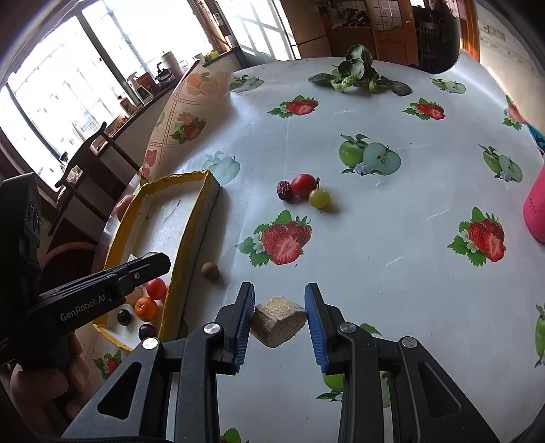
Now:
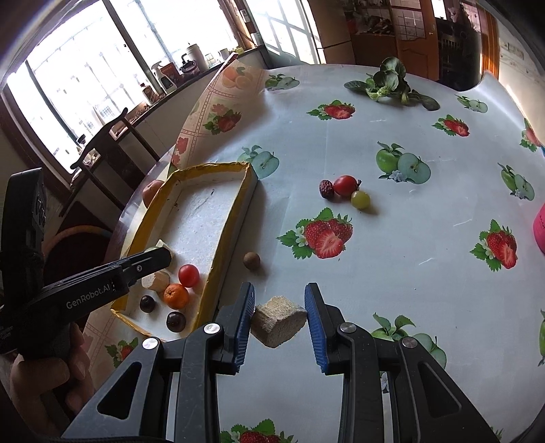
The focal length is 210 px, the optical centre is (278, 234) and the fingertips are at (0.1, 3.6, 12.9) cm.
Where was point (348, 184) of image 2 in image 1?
[305, 183]
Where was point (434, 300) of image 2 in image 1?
[404, 304]
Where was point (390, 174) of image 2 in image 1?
[354, 167]
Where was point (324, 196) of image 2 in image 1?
[282, 198]
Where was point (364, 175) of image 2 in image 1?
[324, 171]
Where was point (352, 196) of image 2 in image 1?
[310, 195]
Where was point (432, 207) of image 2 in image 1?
[402, 199]
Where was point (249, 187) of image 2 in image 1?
[209, 196]
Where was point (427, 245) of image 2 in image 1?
[396, 242]
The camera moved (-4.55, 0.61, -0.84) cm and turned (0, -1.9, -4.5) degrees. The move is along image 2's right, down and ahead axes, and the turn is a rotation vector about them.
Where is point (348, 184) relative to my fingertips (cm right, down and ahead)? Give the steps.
In image 1: (305, 183)
Lens distortion: too large to triangulate
Estimated depth: about 26.1 cm
Right of the camera: about 9.2 cm
Down from the camera: about -6.6 cm
From the fingertips = (right, down, depth) - fingertips = (9.2, -6.6, 26.1) - (0.1, 3.6, 12.9) = (9.1, -10.2, 13.2) cm
Between the fingers? no
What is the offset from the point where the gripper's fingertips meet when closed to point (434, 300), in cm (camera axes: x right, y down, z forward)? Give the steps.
In image 1: (404, 304)
Lens distortion: too large to triangulate
Estimated depth: about 16.6 cm
Right of the camera: about 16.3 cm
Down from the camera: about 6.8 cm
From the fingertips = (right, down, depth) - fingertips = (16.3, 6.8, 16.6) - (0.1, 3.6, 12.9) = (16.2, 3.2, 3.7) cm
Between the fingers? no
